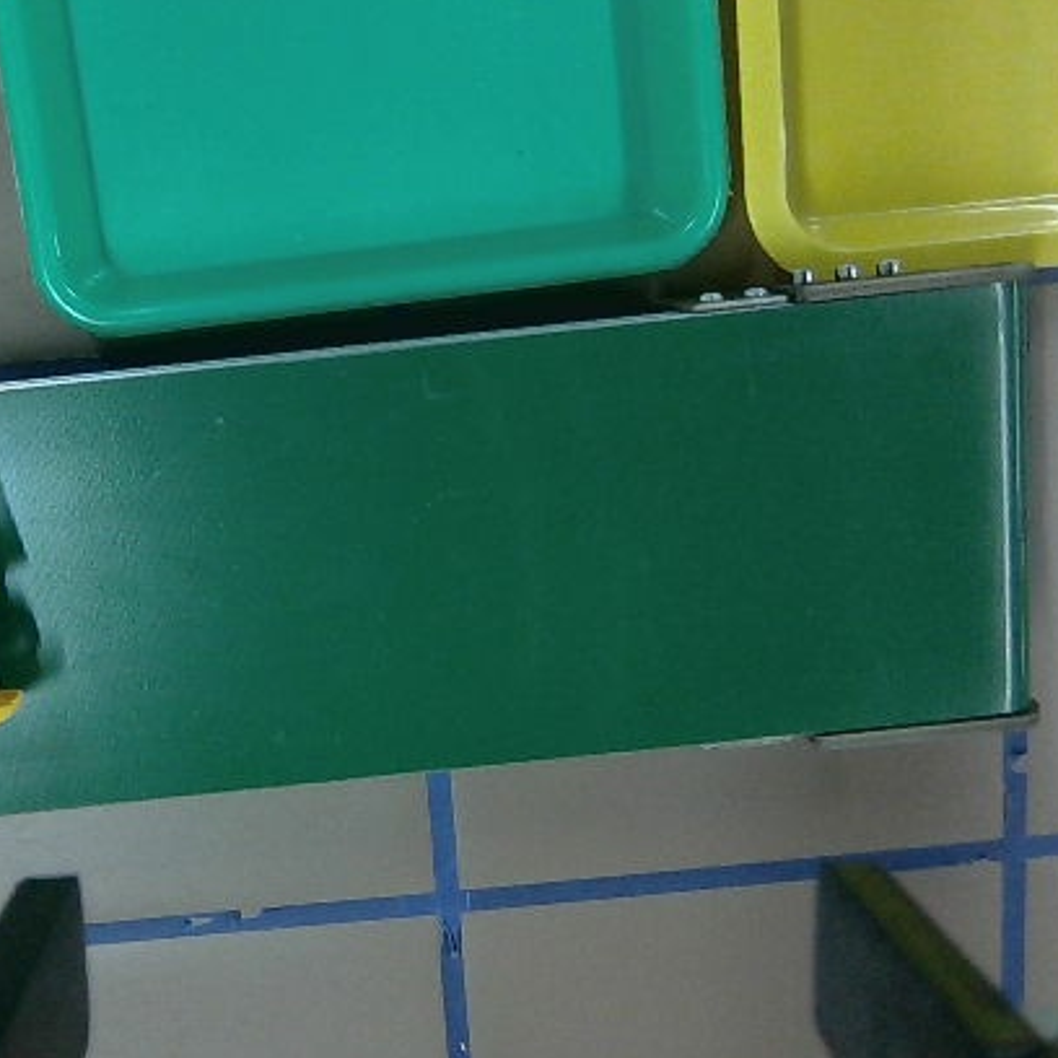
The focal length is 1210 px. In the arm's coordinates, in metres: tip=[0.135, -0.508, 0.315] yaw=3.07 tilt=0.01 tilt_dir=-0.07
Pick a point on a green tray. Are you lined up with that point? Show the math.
Green tray: pixel (322, 73)
Spot straight below the gripper: (394, 549)
Error right in the image ≈ -0.021 m
Error up in the image ≈ 0.170 m
Image right, in the arm's axes = (cos(yaw), sin(yaw)) = (cos(3.07), sin(3.07)) = (-0.997, 0.072)
Image up, in the arm's axes = (-sin(yaw), cos(yaw)) = (-0.072, -0.997)
Move = error right * image right + error up * image up = -0.021 * (-0.997, 0.072) + 0.170 * (-0.072, -0.997) = (0.009, -0.171) m
Target = tip + move = (0.135, -0.508) + (0.009, -0.171) = (0.144, -0.679) m
Length of the move = sqrt(0.009^2 + (-0.171)^2) = 0.171 m
Lined up (within 0.02 m)? 0.171 >= 0.02, so no
